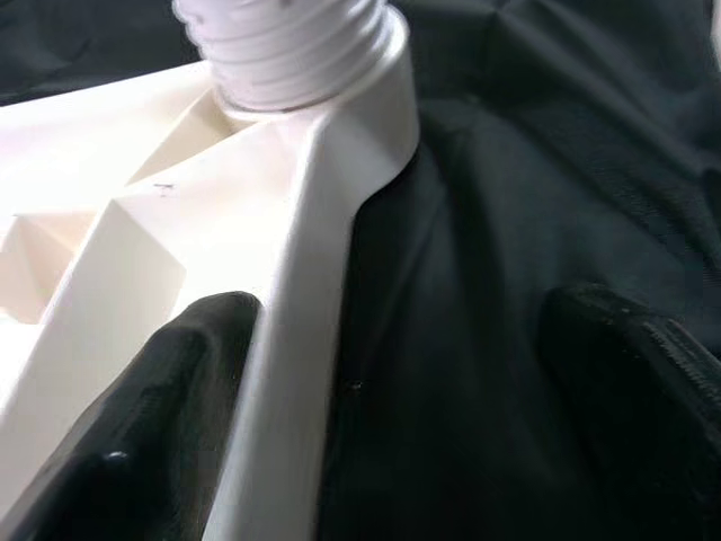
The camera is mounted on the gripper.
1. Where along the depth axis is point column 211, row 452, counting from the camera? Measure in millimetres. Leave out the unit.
69
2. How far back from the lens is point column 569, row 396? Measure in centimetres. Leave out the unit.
8.9
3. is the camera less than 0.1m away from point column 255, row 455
Yes
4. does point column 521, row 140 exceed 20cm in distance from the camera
No
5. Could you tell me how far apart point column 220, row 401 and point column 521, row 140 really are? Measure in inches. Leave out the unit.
4.2
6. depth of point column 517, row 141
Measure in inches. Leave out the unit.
5.2
